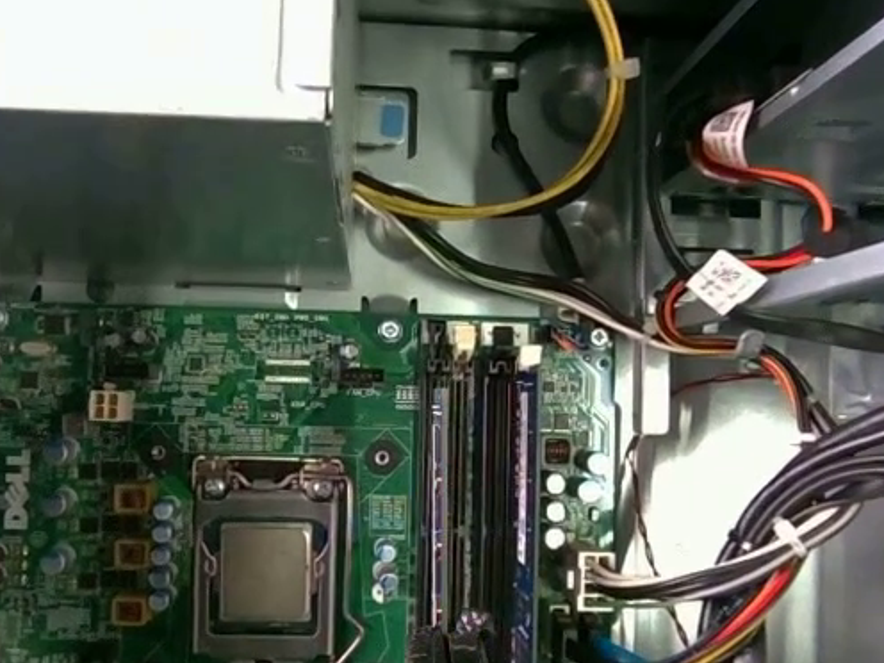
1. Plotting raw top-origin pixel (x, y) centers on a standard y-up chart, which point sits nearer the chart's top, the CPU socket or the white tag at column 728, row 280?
The CPU socket.
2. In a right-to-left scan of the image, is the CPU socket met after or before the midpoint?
After.
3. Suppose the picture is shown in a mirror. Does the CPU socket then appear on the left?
No.
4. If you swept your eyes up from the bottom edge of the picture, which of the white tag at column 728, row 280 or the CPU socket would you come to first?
The CPU socket.
